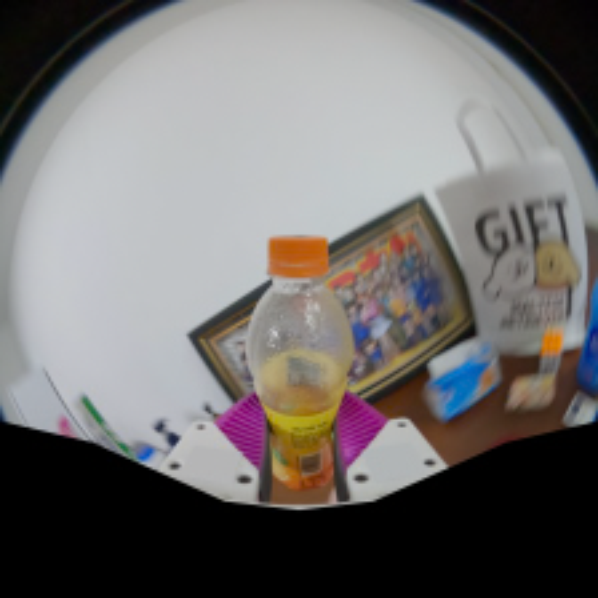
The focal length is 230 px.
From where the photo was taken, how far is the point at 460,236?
1.056 ft

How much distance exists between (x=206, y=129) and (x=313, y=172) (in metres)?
0.309

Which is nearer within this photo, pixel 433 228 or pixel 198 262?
pixel 433 228

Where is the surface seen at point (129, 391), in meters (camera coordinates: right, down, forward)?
(-0.573, 0.313, 0.572)

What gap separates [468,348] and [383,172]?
426mm

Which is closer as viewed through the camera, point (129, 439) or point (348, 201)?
point (348, 201)

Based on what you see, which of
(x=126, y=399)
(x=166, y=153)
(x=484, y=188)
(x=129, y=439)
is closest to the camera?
(x=484, y=188)

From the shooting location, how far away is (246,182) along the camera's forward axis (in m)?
0.475

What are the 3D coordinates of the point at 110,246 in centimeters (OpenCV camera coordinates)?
(-54.7, -14.6, 48.8)

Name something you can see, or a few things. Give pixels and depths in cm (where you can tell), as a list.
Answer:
- brown wooden tabletop (449, 436): 27.8 cm
- plain white wall (214, 161): 46.2 cm
- orange screw cap (300, 257)

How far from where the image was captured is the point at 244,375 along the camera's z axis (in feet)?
1.652

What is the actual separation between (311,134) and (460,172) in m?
0.427

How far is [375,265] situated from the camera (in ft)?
1.540

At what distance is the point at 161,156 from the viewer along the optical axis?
450 millimetres

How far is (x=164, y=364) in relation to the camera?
1.819ft

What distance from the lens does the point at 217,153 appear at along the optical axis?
1.503 ft

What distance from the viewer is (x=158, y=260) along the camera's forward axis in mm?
502

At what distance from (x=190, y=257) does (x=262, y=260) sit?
0.176 metres
